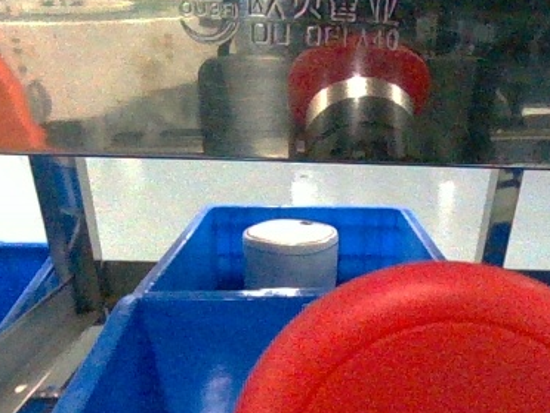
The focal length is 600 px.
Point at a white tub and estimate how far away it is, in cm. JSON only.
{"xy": [290, 256], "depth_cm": 83.4}
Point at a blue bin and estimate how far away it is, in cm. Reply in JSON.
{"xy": [163, 401], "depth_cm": 55.6}
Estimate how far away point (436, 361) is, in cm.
6.0
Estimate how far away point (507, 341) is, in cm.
6.0
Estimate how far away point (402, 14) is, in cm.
15.0
